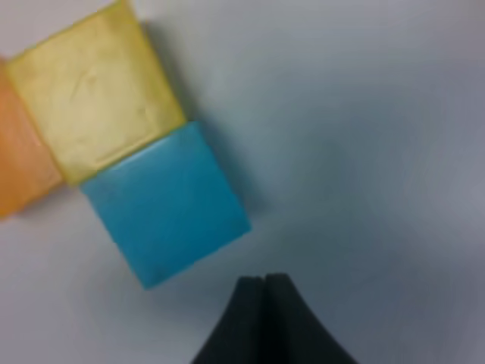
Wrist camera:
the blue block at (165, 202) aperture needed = 4 cm
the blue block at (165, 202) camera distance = 14 cm
